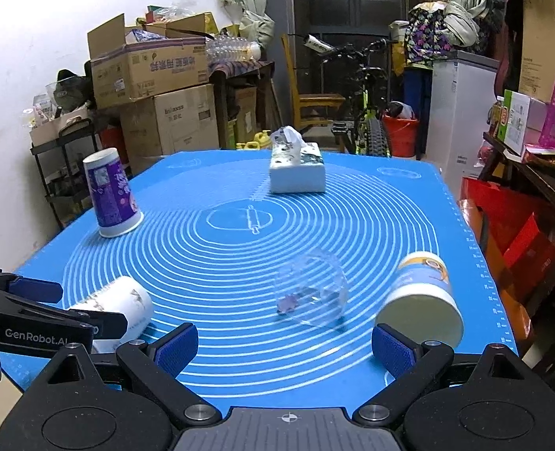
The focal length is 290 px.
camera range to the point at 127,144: 1.157 m.
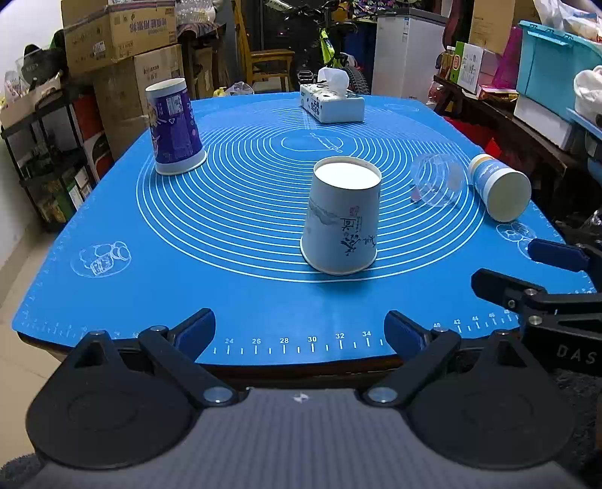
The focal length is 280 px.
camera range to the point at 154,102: 0.287 m.
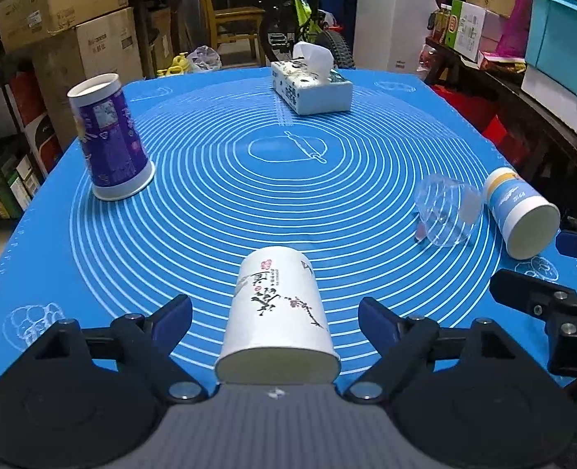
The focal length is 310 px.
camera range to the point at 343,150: 0.371 m.
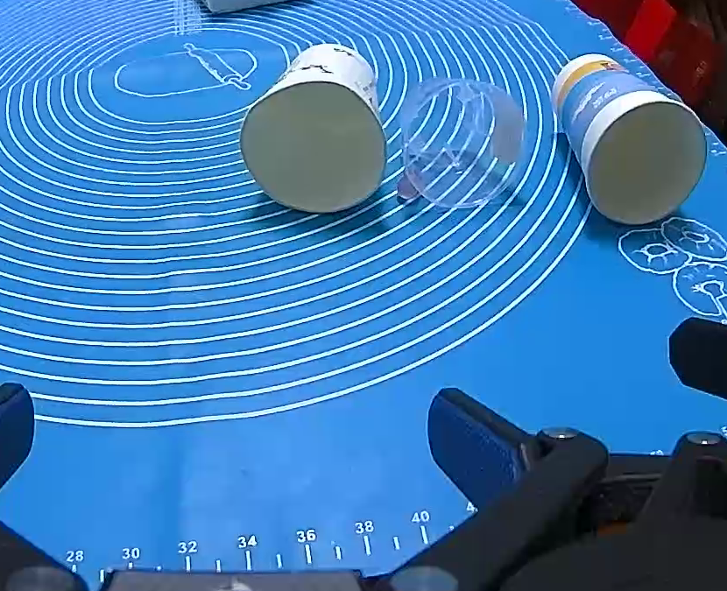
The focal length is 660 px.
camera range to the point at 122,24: 0.466 m.
